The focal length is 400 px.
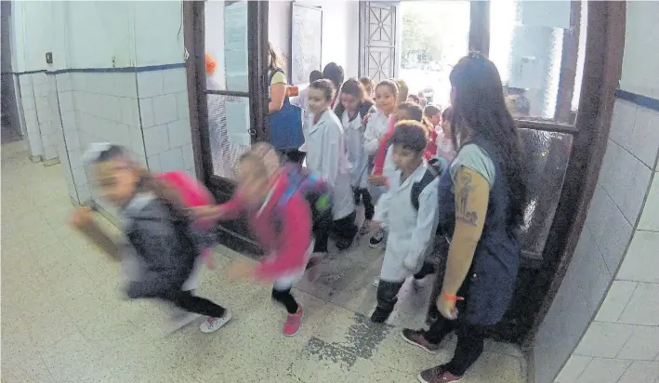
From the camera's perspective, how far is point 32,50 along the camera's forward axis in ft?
15.1

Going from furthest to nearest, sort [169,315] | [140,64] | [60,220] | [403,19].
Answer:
[403,19] > [60,220] > [140,64] > [169,315]

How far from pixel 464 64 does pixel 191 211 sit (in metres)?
1.16

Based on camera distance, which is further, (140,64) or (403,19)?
(403,19)

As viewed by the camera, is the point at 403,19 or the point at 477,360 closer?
the point at 477,360

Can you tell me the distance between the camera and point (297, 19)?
4930mm

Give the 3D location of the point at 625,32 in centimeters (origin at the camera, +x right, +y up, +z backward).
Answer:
(90, 49, -123)

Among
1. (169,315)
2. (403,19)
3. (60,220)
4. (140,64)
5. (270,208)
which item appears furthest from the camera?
(403,19)

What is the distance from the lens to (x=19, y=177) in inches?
171

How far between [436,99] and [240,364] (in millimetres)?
6360

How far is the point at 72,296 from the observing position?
87.3 inches

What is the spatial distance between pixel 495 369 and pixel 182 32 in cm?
233

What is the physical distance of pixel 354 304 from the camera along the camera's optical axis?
2.12m

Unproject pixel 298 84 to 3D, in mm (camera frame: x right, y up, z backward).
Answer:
(-393, 1375, -5168)

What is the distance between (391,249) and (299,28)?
13.0 ft

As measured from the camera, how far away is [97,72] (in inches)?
108

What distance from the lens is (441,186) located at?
1.41m

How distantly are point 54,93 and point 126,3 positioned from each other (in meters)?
1.31

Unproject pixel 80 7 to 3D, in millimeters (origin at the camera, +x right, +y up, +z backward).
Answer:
(-1692, 1247, -2740)

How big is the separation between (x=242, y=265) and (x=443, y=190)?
3.04ft

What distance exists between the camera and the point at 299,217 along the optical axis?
1.57 meters

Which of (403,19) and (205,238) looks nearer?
(205,238)

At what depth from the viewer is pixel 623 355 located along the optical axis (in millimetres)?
1293
